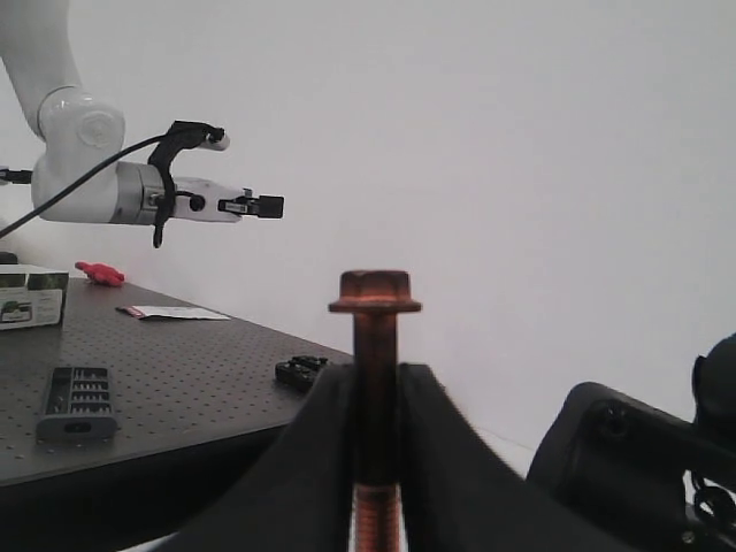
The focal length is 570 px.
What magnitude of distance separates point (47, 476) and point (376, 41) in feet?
2.897

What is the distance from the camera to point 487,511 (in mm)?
67

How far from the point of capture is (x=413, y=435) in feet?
0.295

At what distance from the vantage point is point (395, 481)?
4.23 inches

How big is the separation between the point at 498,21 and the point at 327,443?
0.943m

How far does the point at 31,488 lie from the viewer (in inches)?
18.40

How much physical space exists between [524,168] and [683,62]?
0.246 metres

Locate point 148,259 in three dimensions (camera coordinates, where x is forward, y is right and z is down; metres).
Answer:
(1.633, -0.630, 0.022)

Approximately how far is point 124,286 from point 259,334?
0.595m

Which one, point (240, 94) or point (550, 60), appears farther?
point (240, 94)

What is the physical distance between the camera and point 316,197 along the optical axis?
3.909 ft

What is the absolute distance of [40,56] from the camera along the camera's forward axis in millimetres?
621

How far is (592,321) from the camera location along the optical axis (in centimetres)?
80.6

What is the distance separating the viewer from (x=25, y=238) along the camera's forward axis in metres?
2.261

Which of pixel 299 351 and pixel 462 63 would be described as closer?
pixel 462 63

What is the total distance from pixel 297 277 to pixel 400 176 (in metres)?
0.340

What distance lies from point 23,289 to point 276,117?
61.3 centimetres

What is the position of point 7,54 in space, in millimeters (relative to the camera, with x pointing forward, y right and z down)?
(620, -391, -213)

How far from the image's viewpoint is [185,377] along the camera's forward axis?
31.64 inches

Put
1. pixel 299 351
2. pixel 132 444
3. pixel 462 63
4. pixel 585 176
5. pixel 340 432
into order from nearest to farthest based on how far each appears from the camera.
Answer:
pixel 340 432
pixel 132 444
pixel 585 176
pixel 462 63
pixel 299 351

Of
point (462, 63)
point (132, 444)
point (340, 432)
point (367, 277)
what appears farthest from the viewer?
point (462, 63)

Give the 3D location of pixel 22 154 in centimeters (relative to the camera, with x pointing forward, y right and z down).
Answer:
(228.2, -137.8, -38.6)

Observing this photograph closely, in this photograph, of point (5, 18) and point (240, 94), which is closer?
point (5, 18)
